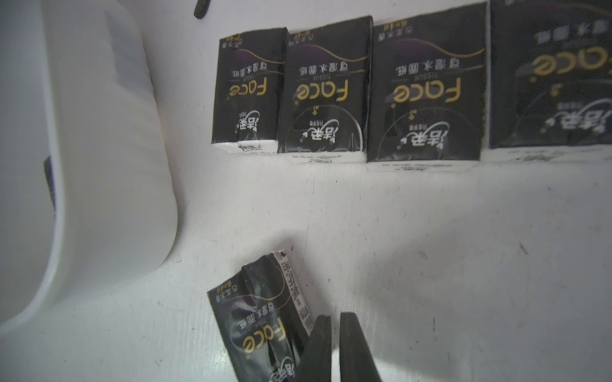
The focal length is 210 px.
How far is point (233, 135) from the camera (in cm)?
12.3
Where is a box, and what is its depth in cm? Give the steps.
Pixel: (324, 108)
Opposite edges: (285, 87), (368, 90)
Size in pixels = √((368 − 285)² + (90 − 87)²) = 83 px
Actual size ≈ 4.3 cm
Depth = focal length × actual size / size in pixels = 210 × 4.3 / 83 = 10.9 cm
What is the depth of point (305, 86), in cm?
10.8
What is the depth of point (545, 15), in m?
0.080
